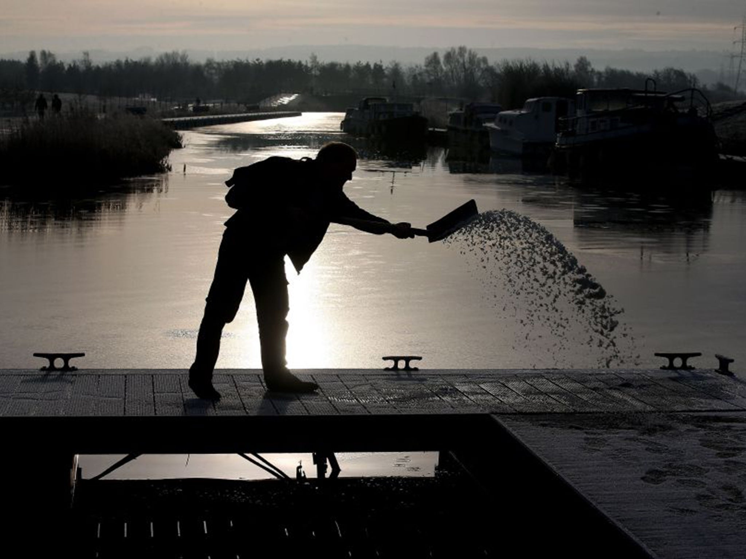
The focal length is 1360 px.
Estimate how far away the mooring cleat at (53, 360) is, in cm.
883.6
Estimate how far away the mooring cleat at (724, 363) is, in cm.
927.3
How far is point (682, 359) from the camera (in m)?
9.516
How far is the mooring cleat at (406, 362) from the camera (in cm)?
926.6
